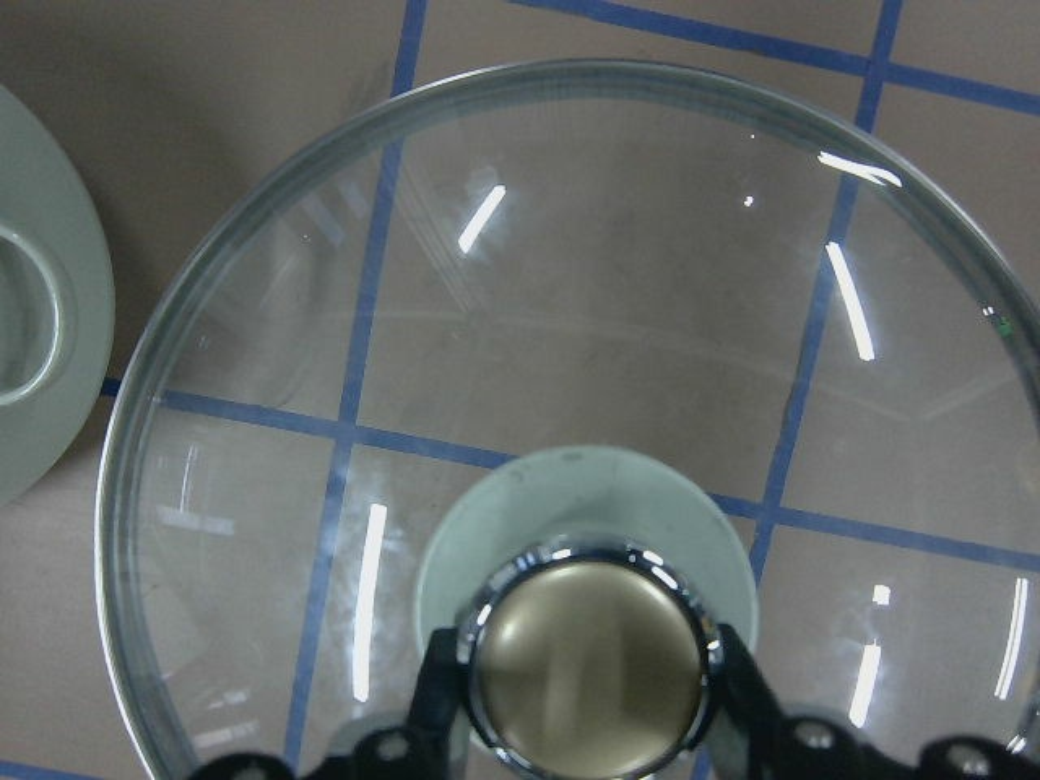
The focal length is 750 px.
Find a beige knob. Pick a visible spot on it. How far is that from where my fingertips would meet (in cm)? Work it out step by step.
Where the fingertips would meet: pixel (580, 667), depth ~ 16.0 cm
Beige knob: pixel (587, 658), depth ~ 13.7 cm
Forward = object depth - fingertip depth = 13.7 - 16.0 = -2.3 cm
Right of the fingertips ~ 0.0 cm
Down from the fingertips ~ -1.0 cm
Straight-line distance = sqrt(forward**2 + right**2 + down**2) = sqrt((-2.3)**2 + 0.0**2 + (-1.0)**2) = 2.5 cm
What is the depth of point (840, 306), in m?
0.39
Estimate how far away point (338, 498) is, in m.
0.39
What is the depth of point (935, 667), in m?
0.43
